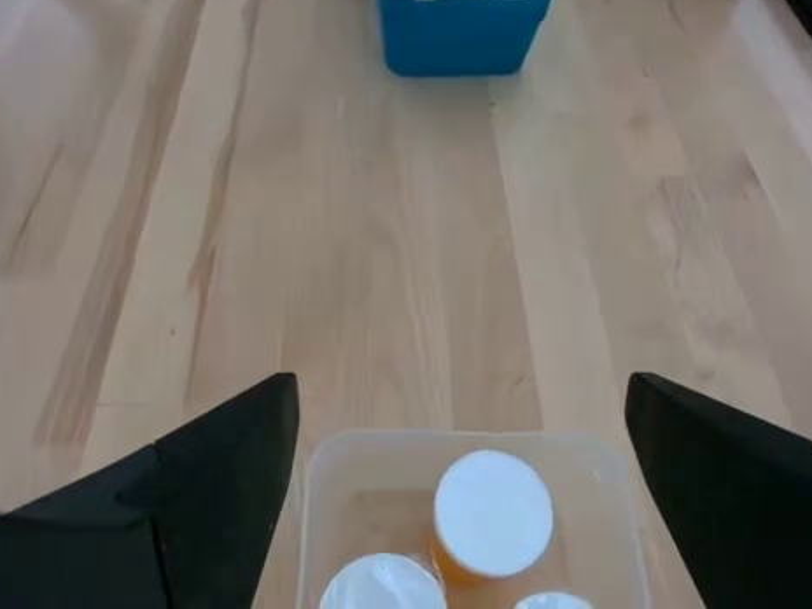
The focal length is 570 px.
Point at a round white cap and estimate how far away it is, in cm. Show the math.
Position in the image: (492, 496)
Edge pixels: (434, 513), (552, 513)
Apparent size = 552 - 434 = 118 px
Physical size ≈ 4.4 cm
Depth = focal length × physical size / apparent size = 570 × 4.4 / 118 = 21.3 cm
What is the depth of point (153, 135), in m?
0.393
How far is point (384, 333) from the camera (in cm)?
32.2
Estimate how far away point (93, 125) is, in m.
0.395
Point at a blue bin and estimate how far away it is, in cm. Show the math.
Position in the image: (461, 34)
Edge pixels: (382, 28), (536, 28)
Apparent size = 536 - 382 = 154 px
Physical size ≈ 11.2 cm
Depth = focal length × physical size / apparent size = 570 × 11.2 / 154 = 41.5 cm
